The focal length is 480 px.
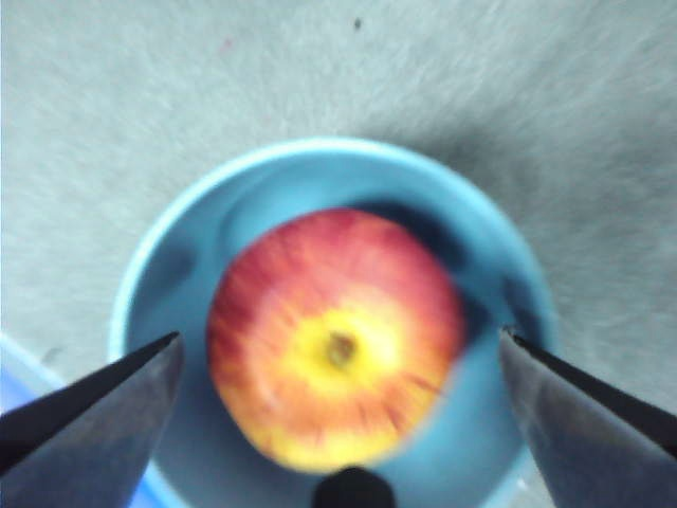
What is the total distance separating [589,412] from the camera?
95 mm

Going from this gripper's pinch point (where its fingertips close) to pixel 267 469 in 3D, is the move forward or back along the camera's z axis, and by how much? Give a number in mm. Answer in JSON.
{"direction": "forward", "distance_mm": 19}

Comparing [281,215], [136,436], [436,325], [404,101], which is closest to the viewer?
[136,436]

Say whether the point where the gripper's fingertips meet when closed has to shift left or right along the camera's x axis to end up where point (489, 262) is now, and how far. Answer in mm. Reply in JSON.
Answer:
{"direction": "right", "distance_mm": 41}

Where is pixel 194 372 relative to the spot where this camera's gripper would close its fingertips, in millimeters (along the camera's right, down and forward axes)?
(-48, 11, 15)

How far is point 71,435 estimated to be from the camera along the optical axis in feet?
0.272

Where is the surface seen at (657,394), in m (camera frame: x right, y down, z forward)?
(0.115, 0.052, 0.177)

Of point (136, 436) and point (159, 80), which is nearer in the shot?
point (136, 436)

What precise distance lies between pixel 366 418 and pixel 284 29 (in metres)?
0.140

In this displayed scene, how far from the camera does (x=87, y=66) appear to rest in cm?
18.4

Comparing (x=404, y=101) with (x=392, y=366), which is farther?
(x=404, y=101)

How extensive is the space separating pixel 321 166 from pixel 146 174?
0.084 meters

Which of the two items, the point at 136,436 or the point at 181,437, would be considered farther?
the point at 181,437

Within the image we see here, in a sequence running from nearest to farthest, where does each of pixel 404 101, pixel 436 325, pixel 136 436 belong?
1. pixel 136 436
2. pixel 436 325
3. pixel 404 101

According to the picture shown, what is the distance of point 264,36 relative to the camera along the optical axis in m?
0.179

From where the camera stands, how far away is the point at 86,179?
7.32 inches

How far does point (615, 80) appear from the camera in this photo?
171 mm

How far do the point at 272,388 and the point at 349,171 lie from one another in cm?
6.4

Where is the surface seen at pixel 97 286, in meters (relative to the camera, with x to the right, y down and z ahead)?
(-0.097, 0.013, 0.188)

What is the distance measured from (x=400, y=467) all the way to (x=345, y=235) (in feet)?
0.284

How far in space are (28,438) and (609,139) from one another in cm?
18.8

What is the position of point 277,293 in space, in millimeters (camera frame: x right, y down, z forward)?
(-18, 11, 122)

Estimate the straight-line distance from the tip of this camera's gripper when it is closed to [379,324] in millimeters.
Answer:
16

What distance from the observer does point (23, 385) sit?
19.2cm

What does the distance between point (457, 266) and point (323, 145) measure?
0.190 ft

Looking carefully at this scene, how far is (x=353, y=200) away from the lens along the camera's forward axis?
0.499ft

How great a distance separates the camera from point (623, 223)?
0.174 metres
